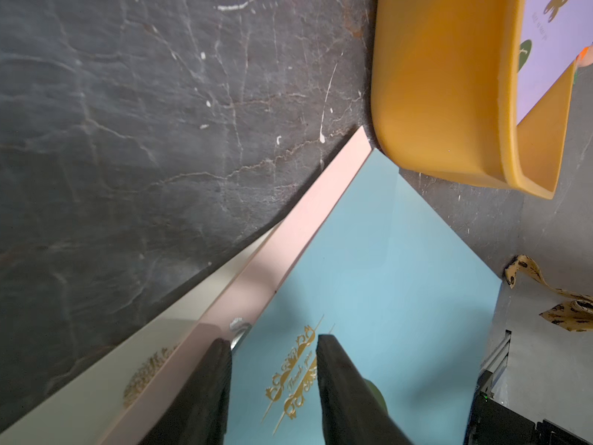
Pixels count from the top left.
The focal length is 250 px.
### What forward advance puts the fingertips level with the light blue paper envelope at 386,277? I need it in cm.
5.5 cm

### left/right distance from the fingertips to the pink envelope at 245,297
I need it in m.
0.011 m to the left

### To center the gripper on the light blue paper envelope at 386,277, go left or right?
right

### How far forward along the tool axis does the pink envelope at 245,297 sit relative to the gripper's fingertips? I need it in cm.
1.3 cm

